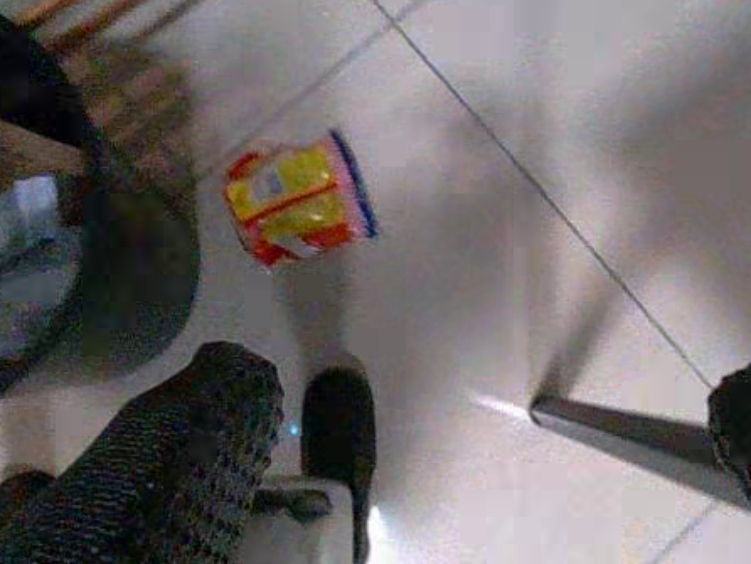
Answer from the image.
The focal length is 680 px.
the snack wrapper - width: 11.8 centimeters
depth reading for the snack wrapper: 59.5 centimeters
